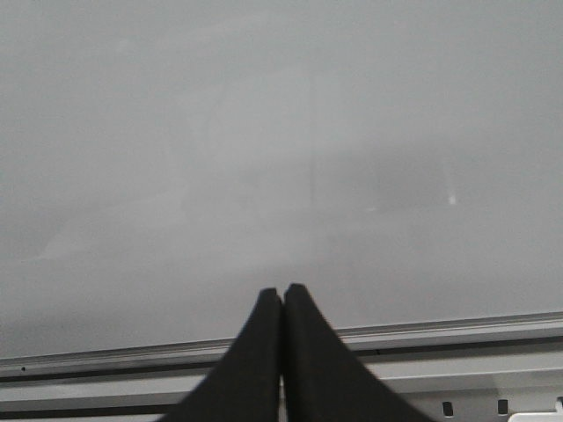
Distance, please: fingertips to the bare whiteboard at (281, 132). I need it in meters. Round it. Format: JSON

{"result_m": 0.12}

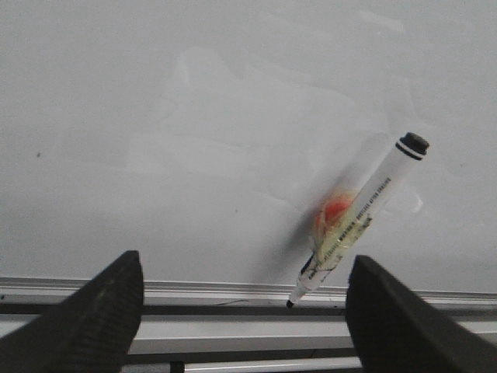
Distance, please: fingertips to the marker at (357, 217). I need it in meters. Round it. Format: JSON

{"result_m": 0.12}

